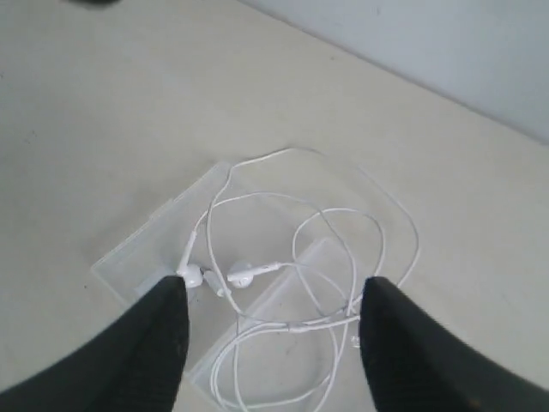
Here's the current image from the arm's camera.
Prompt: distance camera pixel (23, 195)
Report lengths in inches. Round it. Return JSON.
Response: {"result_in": 12}

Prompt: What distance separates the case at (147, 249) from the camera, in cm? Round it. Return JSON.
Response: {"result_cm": 28}

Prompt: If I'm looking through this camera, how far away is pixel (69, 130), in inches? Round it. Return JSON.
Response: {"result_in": 14}

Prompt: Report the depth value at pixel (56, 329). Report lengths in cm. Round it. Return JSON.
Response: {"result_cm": 26}

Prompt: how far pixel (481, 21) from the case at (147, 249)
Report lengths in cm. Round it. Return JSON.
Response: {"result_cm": 27}

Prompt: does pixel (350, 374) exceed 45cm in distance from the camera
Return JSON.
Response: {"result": false}

